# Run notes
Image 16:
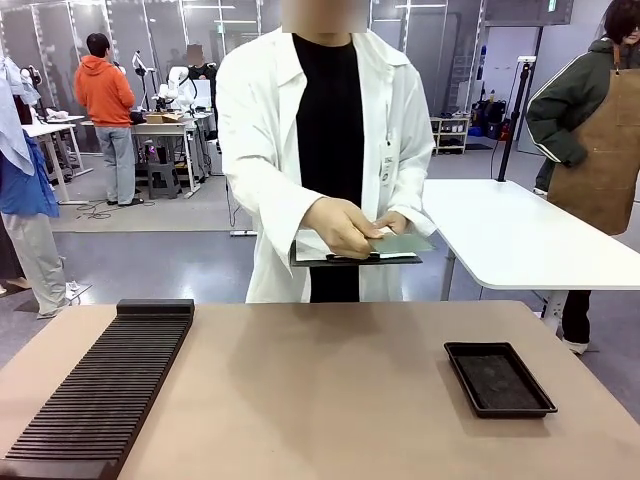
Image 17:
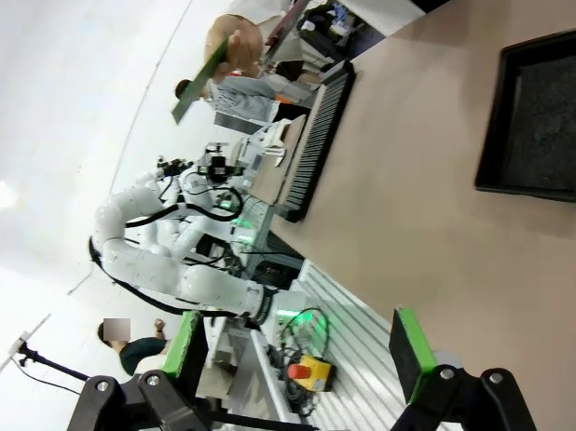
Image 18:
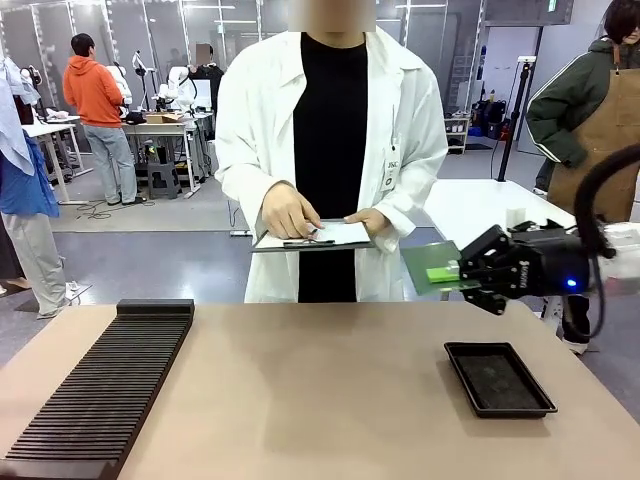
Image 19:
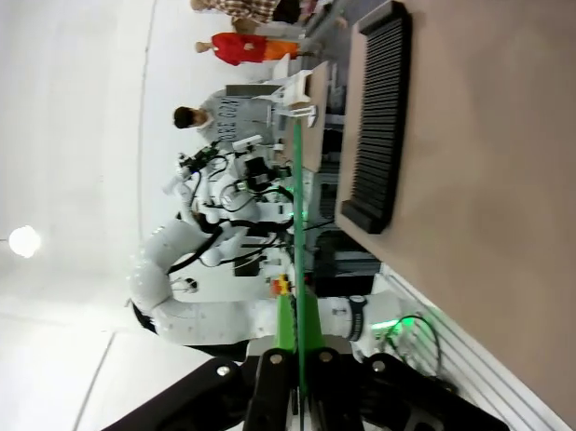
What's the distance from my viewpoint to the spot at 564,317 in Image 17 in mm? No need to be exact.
I'd estimate 202 millimetres.
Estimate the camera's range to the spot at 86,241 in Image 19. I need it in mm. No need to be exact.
Looks like 4640 millimetres.
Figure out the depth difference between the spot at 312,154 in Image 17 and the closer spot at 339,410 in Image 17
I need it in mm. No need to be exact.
It's 262 millimetres deeper.
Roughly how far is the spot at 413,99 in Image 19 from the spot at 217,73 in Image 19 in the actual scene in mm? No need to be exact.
It's about 4503 millimetres.
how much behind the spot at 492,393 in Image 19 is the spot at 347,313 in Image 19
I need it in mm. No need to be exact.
353 millimetres behind.
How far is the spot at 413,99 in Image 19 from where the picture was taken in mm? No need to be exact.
It's about 586 millimetres away.
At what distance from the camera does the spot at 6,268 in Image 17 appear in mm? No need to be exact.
It's roughly 3512 millimetres from the lens.
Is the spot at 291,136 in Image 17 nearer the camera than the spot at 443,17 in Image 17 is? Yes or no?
no
